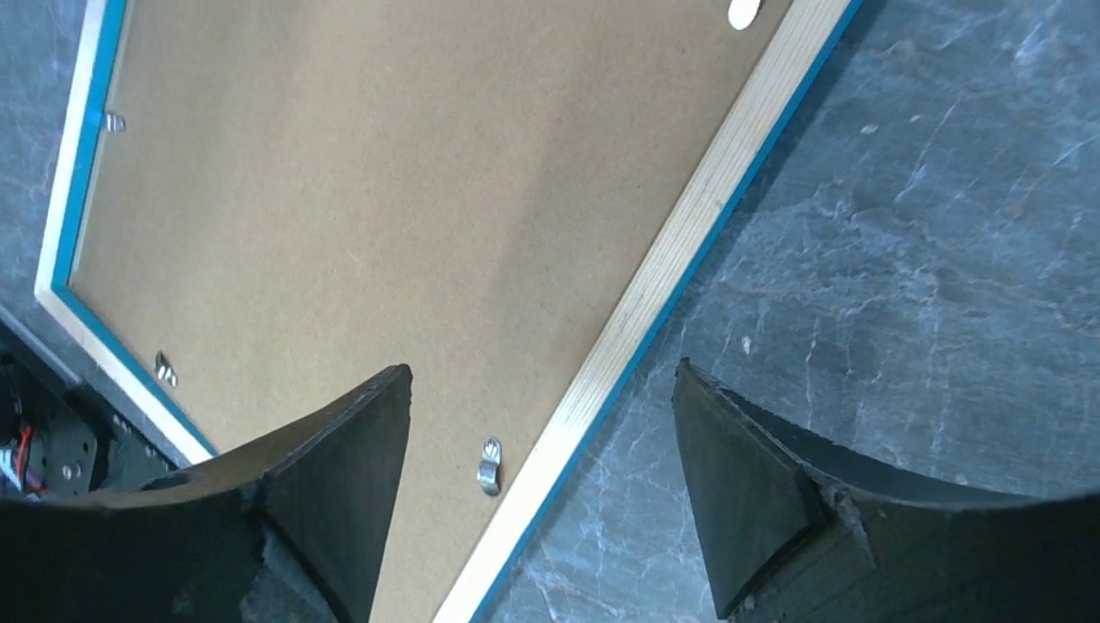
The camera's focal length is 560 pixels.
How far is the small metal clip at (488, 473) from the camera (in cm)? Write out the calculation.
Physical size ≈ 2.3 cm
Edges: (488, 493), (490, 438)
Size in the image = √((490 − 488)² + (493 − 438)²) = 55 px
Depth = focal length × physical size / size in the image = 560 × 2.3 / 55 = 23.4 cm
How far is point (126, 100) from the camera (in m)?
0.300
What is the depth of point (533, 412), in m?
0.213
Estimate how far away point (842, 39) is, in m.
0.165
